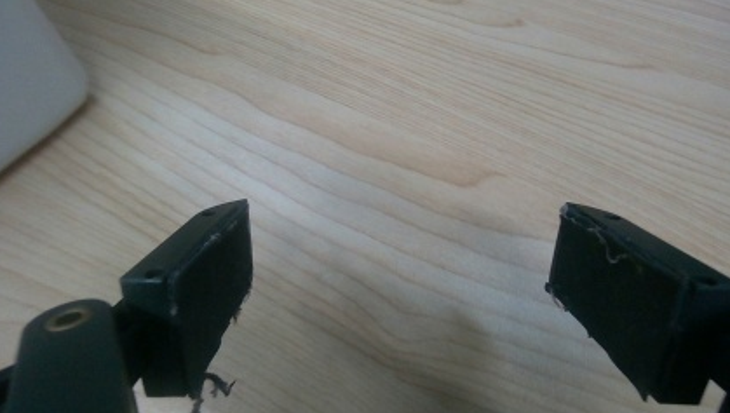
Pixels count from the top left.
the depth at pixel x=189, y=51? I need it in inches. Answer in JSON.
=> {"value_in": 6.8}
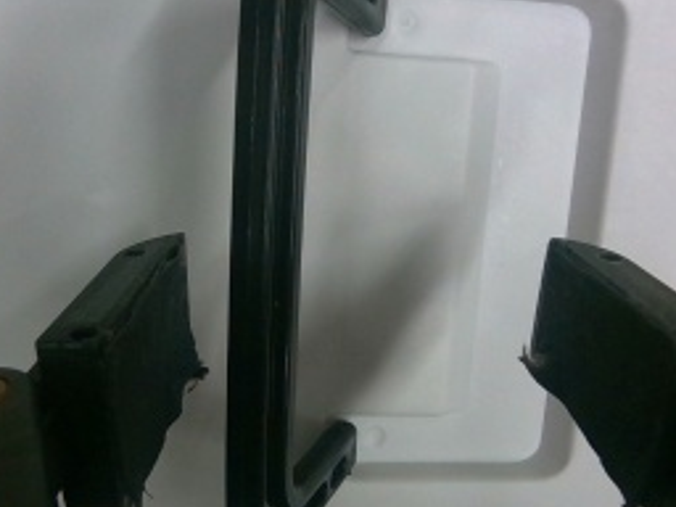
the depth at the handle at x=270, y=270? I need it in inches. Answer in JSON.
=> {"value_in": 3.2}
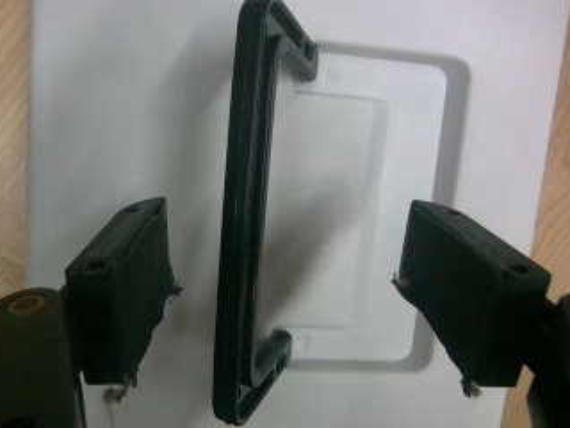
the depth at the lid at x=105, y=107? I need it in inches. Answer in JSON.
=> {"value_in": 4.8}
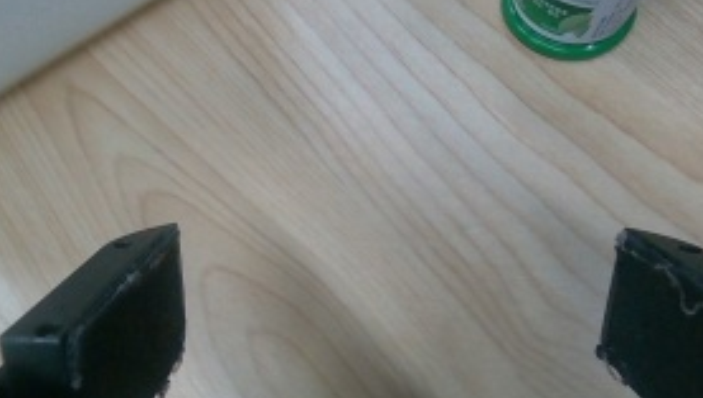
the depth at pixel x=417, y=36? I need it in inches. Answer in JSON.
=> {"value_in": 6.8}
